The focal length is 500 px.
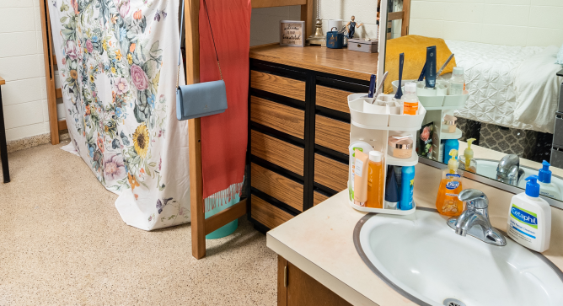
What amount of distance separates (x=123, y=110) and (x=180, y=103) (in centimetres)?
92

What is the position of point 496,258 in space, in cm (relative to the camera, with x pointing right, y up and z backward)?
(49, -24, -117)

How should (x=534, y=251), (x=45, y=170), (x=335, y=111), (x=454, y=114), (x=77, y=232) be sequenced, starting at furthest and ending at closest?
(x=45, y=170)
(x=77, y=232)
(x=335, y=111)
(x=454, y=114)
(x=534, y=251)

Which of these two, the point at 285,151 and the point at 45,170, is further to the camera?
the point at 45,170

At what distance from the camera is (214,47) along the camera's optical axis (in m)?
2.27

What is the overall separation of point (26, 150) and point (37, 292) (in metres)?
2.05

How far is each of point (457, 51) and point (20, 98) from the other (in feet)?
11.5

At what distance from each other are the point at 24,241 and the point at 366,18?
2.15 m

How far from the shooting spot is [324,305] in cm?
117

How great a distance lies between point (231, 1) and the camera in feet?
7.53

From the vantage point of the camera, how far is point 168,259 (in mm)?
2471

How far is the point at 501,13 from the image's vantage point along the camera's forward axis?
1.29m

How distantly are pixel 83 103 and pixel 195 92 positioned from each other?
1704 mm

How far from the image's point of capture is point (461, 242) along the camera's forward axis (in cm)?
123

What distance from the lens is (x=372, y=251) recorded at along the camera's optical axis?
118 centimetres

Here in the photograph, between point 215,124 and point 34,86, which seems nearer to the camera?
point 215,124

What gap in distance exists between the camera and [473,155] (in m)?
1.42

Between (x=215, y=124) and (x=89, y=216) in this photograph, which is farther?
(x=89, y=216)

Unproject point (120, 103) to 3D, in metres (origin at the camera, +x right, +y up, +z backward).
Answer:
(-0.94, 0.29, -2.88)

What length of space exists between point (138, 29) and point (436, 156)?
5.48 feet

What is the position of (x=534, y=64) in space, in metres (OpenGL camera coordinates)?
(0.62, 0.22, -1.24)

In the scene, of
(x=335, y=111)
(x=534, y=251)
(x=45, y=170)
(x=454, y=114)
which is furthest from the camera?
(x=45, y=170)

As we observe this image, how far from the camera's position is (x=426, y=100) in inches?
58.0
